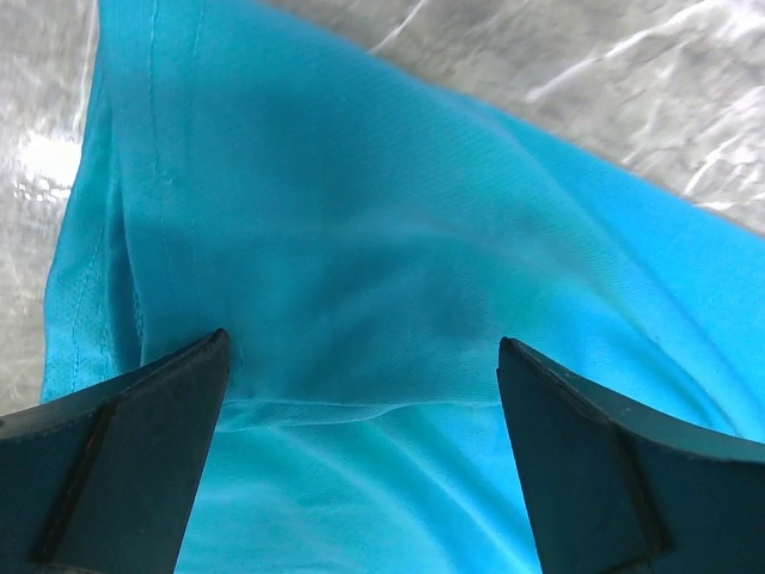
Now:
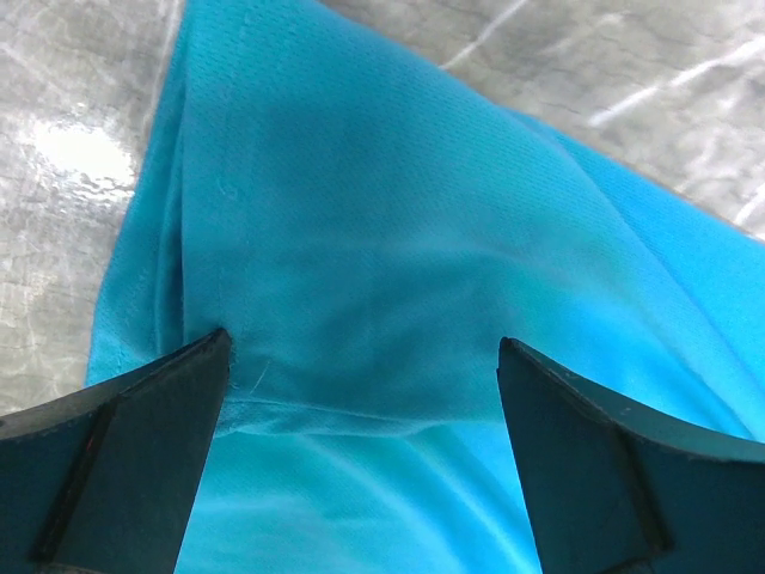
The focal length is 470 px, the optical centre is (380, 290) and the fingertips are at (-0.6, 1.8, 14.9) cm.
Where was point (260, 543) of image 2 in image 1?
[237, 533]
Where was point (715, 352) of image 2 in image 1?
[674, 322]
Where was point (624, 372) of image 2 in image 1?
[587, 347]
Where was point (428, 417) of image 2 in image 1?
[393, 401]
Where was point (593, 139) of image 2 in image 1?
[532, 115]
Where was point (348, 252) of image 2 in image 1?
[297, 238]
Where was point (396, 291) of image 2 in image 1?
[350, 276]
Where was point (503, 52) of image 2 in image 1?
[431, 32]
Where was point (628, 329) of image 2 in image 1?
[586, 303]
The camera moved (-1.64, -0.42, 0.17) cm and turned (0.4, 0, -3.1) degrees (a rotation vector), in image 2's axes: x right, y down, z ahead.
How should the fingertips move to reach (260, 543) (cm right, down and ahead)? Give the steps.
In image 1: (237, 533)
Lens distortion: small
With the camera's turn undone = (237, 533) rotated by (-0.4, 0, 3.1) degrees = (223, 529)
Disparity in x = 223 - 260 = -37 px
Pixels from centre = 223 - 380 = -157 px
Depth = (focal length · move right - pixels from centre · move ahead) / disparity = (470 · (-1.64) - (-157) · 0.17) / (-37) = (-770.8 - (-26.69)) / (-37) = -744.11 / (-37) = 20.1 cm
Right of the camera ≈ -5.2 cm
Down from the camera ≈ 11.0 cm
Offset = (right, down, depth) - fingertips = (-5.2, 11.0, 20.1) - (-0.6, 1.8, 14.9) = (-4.6, 9.2, 5.2) cm
Would the fingertips close on that exact spot? no
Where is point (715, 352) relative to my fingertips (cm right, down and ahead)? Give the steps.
In image 1: (674, 322)
Lens distortion: small
With the camera's turn undone = (674, 322) rotated by (-0.4, 0, 3.1) degrees = (672, 341)
Disparity in x = 672 - 715 = -43 px
Pixels from centre = 672 - 380 = 292 px
Depth = (focal length · move right - pixels from centre · move ahead) / disparity = (470 · (-1.64) - 292 · 0.17) / (-43) = (-770.8 - 49.64) / (-43) = -820.44 / (-43) = 19.1 cm
Right of the camera ≈ 13.8 cm
Down from the camera ≈ 2.6 cm
Offset = (right, down, depth) - fingertips = (13.8, 2.6, 19.1) - (-0.6, 1.8, 14.9) = (14.4, 0.8, 4.2) cm
Would the fingertips close on that exact spot? no
